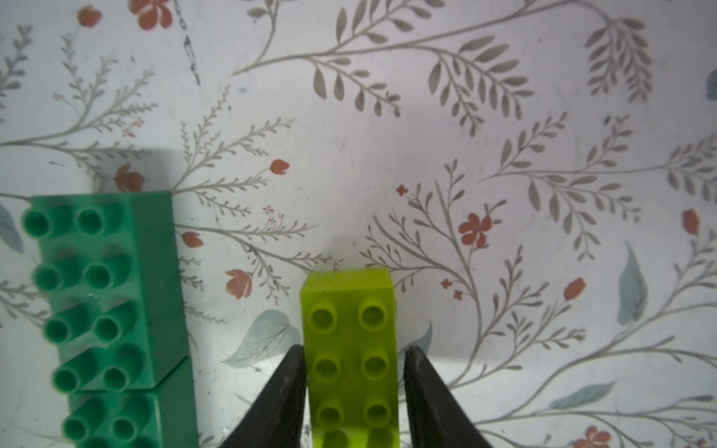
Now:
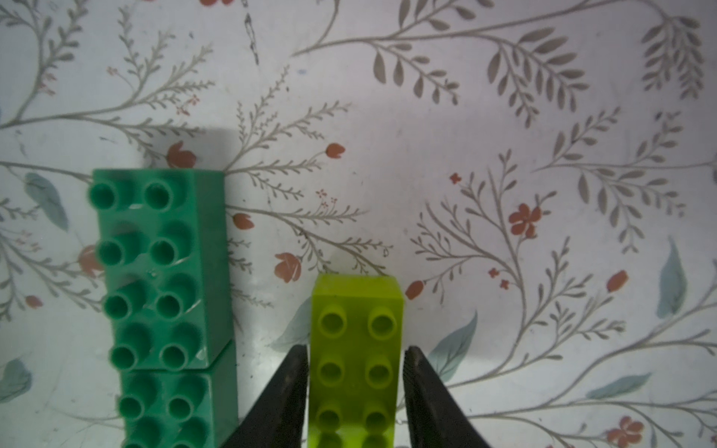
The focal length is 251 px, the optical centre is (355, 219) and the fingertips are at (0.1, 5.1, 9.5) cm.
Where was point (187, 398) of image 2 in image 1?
[130, 419]
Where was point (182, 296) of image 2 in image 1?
[121, 319]
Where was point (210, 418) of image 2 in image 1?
[158, 437]
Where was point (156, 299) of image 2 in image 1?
[94, 323]
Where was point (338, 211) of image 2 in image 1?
[285, 226]
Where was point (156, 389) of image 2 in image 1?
[104, 410]
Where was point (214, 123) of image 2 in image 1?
[159, 144]
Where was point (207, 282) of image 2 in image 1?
[150, 302]
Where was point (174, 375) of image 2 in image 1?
[120, 395]
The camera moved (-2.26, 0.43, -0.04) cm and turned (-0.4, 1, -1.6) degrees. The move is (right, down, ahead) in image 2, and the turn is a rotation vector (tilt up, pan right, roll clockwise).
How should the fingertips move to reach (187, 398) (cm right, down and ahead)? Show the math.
Same point in image 1: (130, 419)
Lens distortion: small
Corrected for the turn = (130, 419) rotated by (0.4, -1, 1.6) degrees = (118, 413)
Parallax in x = 118 − 187 = -69 px
Pixels from centre = 118 − 355 = -237 px
Depth = (focal length × move right − pixels from centre × move ahead) / parallax = (251 × (-2.26) − (-237) × (-0.04)) / (-69) = (-567.26 − 9.48) / (-69) = -576.74 / (-69) = 8.4 cm
Right of the camera ≈ -5.6 cm
Down from the camera ≈ 5.6 cm
From the fingertips = (right, down, depth) − fingertips = (-5.6, 5.6, 8.4) − (0.1, 5.1, 9.5) = (-5.7, 0.5, -1.1) cm
Would closing now pinch that exact spot? no
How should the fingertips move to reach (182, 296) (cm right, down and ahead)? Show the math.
Same point in image 1: (121, 319)
Lens distortion: small
Corrected for the turn = (121, 319) rotated by (0.4, -1, 1.6) degrees = (111, 312)
Parallax in x = 111 − 182 = -71 px
Pixels from centre = 111 − 355 = -244 px
Depth = (focal length × move right − pixels from centre × move ahead) / parallax = (251 × (-2.26) − (-244) × (-0.04)) / (-71) = (-567.26 − 9.76) / (-71) = -577.02 / (-71) = 8.1 cm
Right of the camera = (x − centre x) × depth / focal length = (182 − 355) × 8.1 / 251 = -5.6 cm
Down from the camera = (y − centre y) × depth / focal length = (296 − 219) × 8.1 / 251 = 2.5 cm
From the fingertips = (right, down, depth) − fingertips = (-5.6, 2.5, 8.1) − (0.1, 5.1, 9.5) = (-5.7, -2.6, -1.4) cm
Would closing now pinch that exact spot? no
